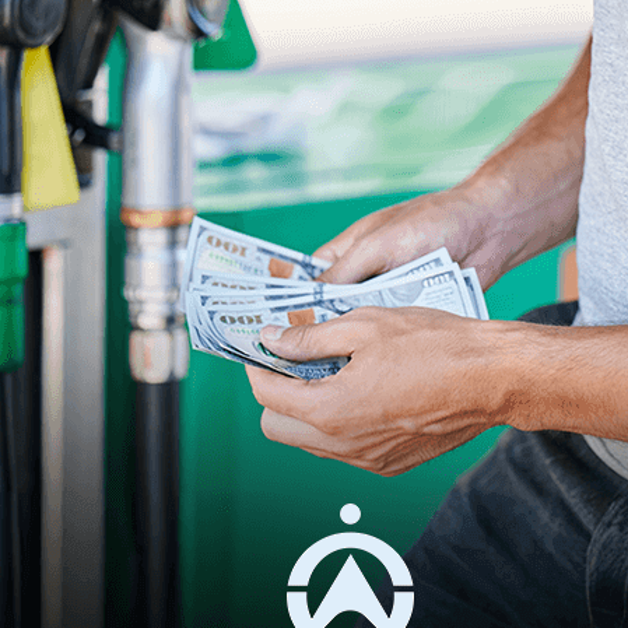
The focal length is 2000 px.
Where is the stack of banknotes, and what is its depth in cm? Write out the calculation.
Pixel: (297, 300)
Edge pixels: (182, 295), (481, 293)
Size in pixels = √((481 − 182)² + (295 − 293)²) = 299 px
Real size ≈ 17.0 cm
Depth = focal length × real size / size in pixels = 2000 × 17.0 / 299 = 113.7 cm
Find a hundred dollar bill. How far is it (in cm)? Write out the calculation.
Pixel: (325, 309)
Edge pixels: (207, 340), (462, 286)
Size in pixels = √((462 − 207)² + (340 − 286)²) = 261 px
Real size ≈ 14.7 cm
Depth = focal length × real size / size in pixels = 2000 × 14.7 / 261 = 112.6 cm
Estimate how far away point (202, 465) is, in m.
1.531
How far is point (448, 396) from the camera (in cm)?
96.7
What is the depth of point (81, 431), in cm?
137.9
